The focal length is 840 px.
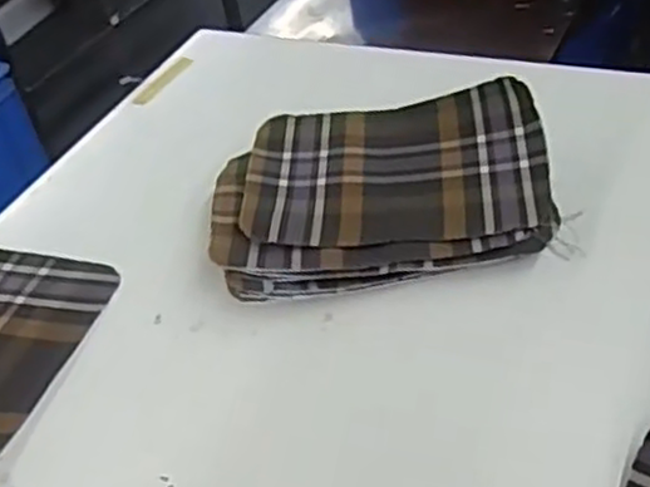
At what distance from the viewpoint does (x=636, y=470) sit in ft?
1.23

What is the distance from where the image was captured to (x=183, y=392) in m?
0.47

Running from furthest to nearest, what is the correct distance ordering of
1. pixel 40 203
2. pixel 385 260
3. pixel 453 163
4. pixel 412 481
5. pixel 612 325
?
pixel 40 203, pixel 453 163, pixel 385 260, pixel 612 325, pixel 412 481

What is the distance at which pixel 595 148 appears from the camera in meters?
0.56

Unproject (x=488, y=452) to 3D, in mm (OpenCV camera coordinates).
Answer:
(81, 103, 409)

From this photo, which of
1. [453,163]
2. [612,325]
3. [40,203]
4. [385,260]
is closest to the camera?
[612,325]

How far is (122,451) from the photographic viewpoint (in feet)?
1.46

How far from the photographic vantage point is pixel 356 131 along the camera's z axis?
590 mm

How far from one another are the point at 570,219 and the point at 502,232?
50 millimetres

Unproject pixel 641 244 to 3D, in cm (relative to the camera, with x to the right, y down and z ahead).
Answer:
(19.0, 0.0, 49.1)

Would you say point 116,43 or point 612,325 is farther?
point 116,43

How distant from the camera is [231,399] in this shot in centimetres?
45.9

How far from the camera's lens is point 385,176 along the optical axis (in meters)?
0.56

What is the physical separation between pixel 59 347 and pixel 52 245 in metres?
0.10

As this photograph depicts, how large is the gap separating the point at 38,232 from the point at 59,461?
0.20 meters

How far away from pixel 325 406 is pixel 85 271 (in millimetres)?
204

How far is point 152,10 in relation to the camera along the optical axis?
227.2 cm

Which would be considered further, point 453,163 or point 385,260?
point 453,163

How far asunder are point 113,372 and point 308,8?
1.11 metres

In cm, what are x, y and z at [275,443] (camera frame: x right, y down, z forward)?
(-2.5, 10.2, 43.2)

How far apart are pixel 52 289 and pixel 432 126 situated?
27.4 cm

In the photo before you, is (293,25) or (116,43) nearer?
(293,25)

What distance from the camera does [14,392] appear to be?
0.49 m
